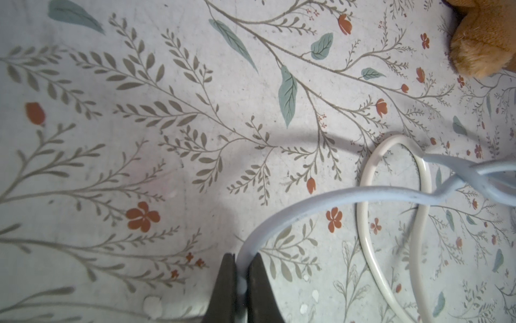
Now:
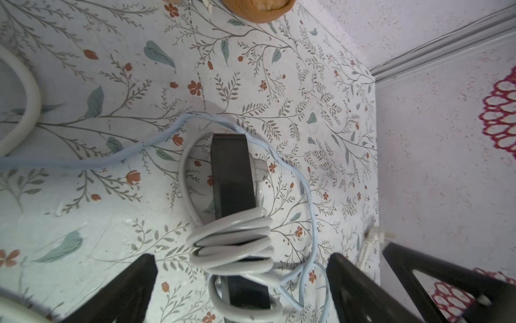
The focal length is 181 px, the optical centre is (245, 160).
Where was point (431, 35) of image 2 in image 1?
out of view
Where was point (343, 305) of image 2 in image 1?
on the gripper
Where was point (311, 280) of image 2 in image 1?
out of view
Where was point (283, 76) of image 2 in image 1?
out of view
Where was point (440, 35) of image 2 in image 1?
out of view
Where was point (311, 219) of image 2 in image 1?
out of view
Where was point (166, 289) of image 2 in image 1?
out of view
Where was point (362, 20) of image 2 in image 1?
out of view
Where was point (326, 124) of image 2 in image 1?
out of view
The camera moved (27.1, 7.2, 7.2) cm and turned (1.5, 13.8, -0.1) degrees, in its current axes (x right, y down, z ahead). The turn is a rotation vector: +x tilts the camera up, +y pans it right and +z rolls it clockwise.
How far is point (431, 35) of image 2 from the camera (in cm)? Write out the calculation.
In image 1: out of view, so can't triangulate
Estimated depth ≈ 39.5 cm
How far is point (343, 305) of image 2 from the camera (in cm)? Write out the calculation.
In image 1: it moves with the camera, so can't triangulate
Estimated depth ≈ 8.3 cm
